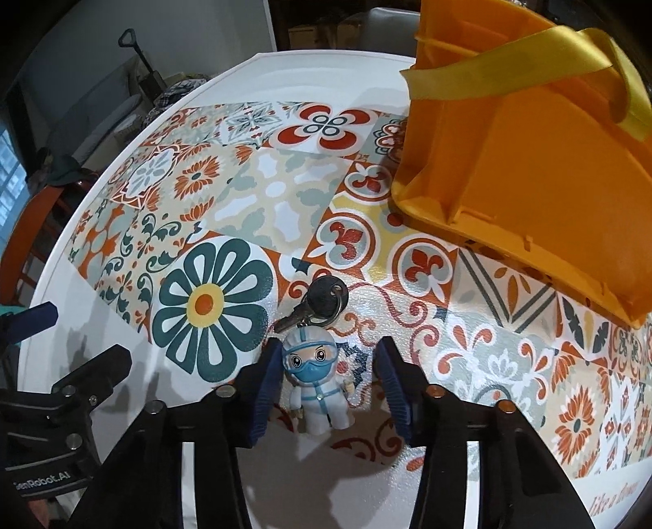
viewer distance to the point at column 316, row 171 (meters) ... 0.186
the point at column 537, row 290 camera distance (meters) ... 0.132
the point at column 361, row 187 z distance from camera (meters) ... 0.175
the point at column 362, row 274 depth from viewpoint (meters) ... 0.146
which nearer the point at column 139, row 261 or the point at column 479, row 187 ... point at column 479, row 187
the point at column 449, row 159 depth from viewpoint (meters) ... 0.111
the point at column 139, row 261 to the point at column 479, row 187 dist (meters) ... 0.251
spatial distance the point at column 316, row 171 to the point at column 449, row 159 (meters) ... 0.108
